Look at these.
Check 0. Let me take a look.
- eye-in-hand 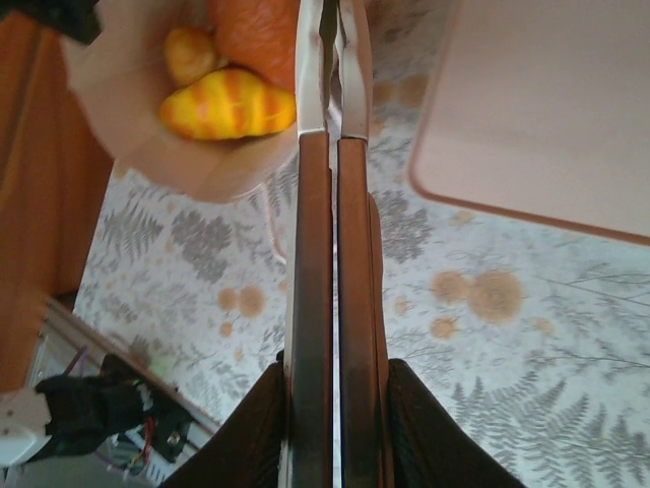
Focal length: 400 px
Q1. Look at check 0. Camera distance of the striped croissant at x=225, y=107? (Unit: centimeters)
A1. 33.2 cm.

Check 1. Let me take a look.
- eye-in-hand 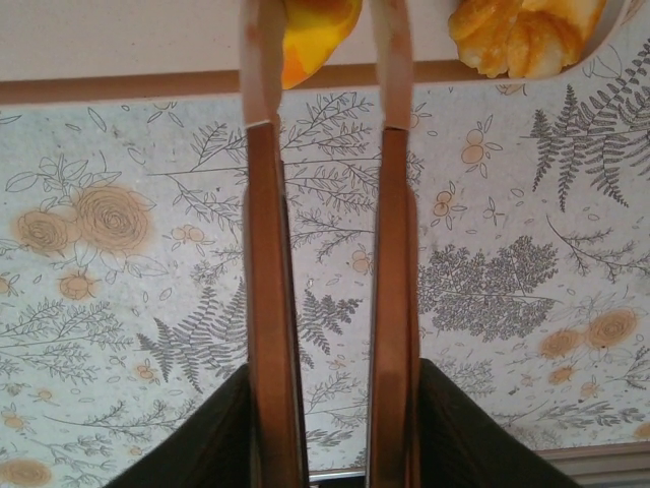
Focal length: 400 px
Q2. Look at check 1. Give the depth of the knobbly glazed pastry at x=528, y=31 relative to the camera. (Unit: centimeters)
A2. 17.3 cm.

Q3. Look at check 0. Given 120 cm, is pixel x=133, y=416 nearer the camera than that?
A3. Yes.

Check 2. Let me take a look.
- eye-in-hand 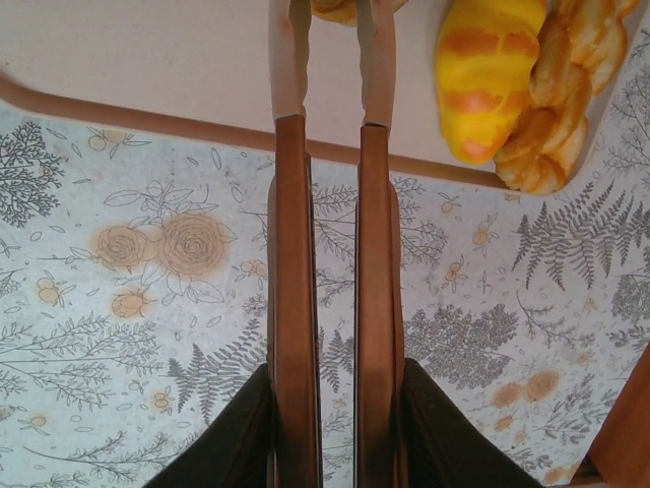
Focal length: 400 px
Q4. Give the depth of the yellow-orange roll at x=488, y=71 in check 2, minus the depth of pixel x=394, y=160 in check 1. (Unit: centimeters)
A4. 12.7 cm.

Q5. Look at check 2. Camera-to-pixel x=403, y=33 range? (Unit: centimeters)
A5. 23.3 cm.

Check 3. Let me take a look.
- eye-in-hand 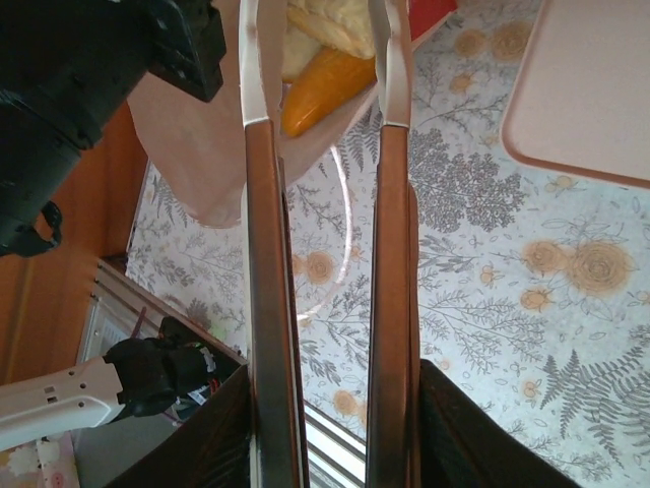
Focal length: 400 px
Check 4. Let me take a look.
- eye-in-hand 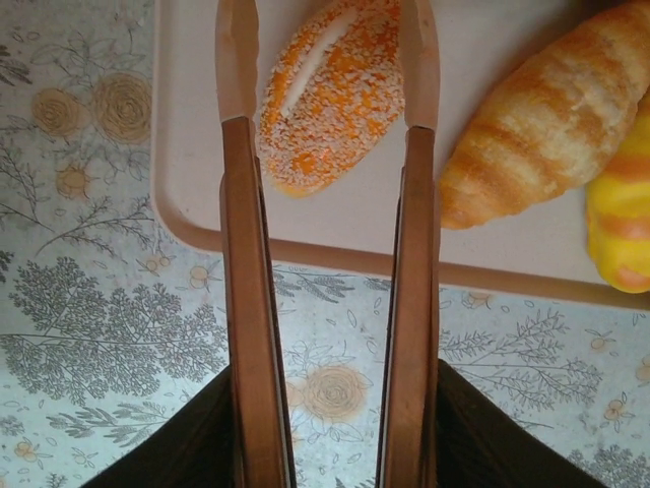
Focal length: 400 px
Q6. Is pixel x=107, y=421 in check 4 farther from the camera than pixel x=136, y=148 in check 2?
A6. Yes.

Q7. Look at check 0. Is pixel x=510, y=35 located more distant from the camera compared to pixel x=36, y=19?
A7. Yes.

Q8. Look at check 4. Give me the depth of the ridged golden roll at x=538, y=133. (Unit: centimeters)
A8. 18.3 cm.

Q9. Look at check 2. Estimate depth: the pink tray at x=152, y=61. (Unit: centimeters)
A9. 20.5 cm.

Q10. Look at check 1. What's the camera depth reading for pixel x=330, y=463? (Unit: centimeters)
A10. 36.2 cm.

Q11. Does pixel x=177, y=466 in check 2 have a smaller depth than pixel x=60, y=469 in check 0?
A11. Yes.

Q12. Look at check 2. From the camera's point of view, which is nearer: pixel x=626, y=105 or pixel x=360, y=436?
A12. Pixel x=360, y=436.

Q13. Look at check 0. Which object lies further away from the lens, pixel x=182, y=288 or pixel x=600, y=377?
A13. Pixel x=182, y=288.

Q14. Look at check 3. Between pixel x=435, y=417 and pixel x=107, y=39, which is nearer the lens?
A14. Pixel x=435, y=417.

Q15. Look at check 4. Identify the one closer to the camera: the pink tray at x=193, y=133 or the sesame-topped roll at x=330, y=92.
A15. The sesame-topped roll.

